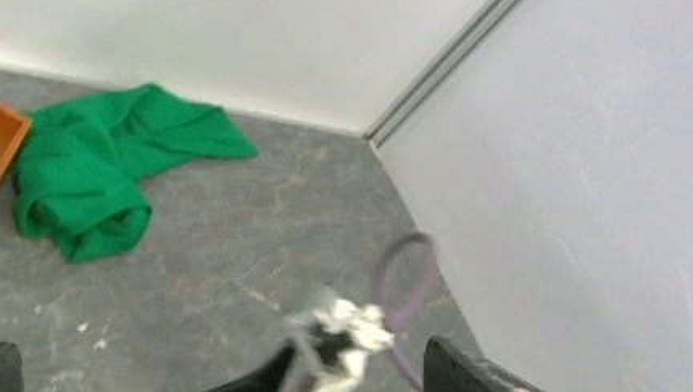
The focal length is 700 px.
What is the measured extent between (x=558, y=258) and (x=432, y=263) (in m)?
0.177

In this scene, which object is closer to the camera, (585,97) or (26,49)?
(26,49)

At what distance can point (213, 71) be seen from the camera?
975mm

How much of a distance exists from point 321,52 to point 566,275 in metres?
0.461

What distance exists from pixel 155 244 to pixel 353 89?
49.2 centimetres

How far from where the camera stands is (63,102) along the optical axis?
2.569 feet

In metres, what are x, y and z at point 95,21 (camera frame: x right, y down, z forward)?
(-0.303, -0.211, 0.825)

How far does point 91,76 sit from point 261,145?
0.852 feet

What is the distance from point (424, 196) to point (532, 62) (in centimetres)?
25.6

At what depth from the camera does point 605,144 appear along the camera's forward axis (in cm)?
98.5

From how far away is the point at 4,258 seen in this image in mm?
622

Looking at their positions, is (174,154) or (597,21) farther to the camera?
(597,21)

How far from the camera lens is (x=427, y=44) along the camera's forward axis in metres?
1.128

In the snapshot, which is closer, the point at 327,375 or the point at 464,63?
the point at 327,375

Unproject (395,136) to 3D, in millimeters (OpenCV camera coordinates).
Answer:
(77, -99, 1236)

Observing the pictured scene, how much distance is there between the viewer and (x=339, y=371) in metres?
0.381

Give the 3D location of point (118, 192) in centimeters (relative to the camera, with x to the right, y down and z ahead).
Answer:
(-22.8, -0.4, 67.5)

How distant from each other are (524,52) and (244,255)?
0.524 m

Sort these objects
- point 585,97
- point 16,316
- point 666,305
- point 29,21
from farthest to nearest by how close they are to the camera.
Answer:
point 585,97
point 666,305
point 29,21
point 16,316

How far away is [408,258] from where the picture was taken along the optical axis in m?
1.056

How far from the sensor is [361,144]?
3.901 ft

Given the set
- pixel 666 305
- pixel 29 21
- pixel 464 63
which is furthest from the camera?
pixel 464 63

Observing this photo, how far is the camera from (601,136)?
0.988m
